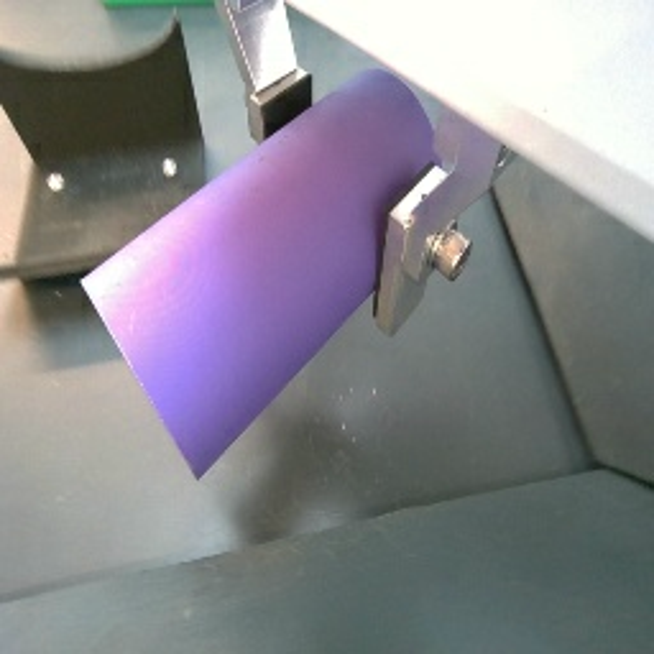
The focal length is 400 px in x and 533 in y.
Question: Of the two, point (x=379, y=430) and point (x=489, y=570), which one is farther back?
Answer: point (x=379, y=430)

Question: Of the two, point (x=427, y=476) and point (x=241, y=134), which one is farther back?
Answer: point (x=241, y=134)

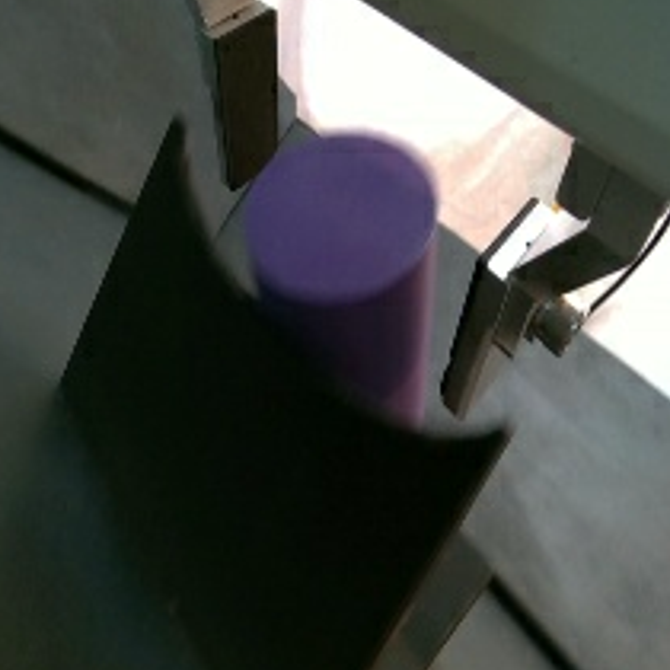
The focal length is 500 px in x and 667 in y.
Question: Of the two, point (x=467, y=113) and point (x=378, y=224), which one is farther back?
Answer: point (x=467, y=113)

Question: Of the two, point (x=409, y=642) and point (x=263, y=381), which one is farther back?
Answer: point (x=409, y=642)

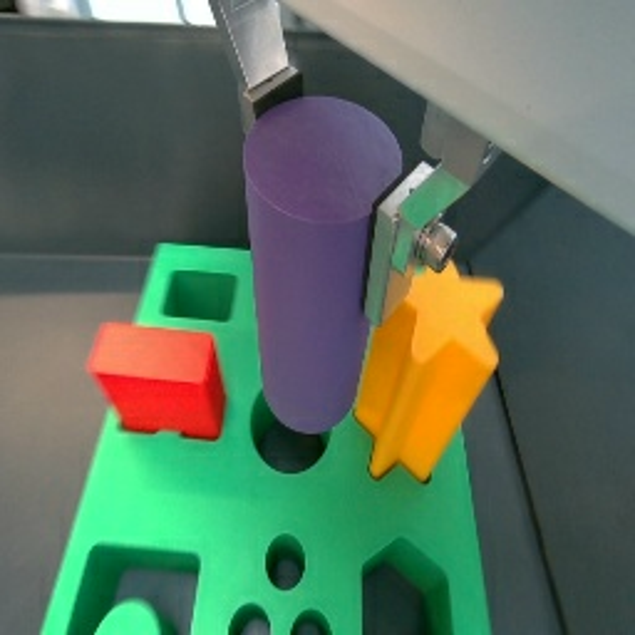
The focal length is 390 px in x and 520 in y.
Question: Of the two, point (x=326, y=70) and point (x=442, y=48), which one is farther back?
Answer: point (x=326, y=70)

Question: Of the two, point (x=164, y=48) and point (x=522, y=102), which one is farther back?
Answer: point (x=164, y=48)

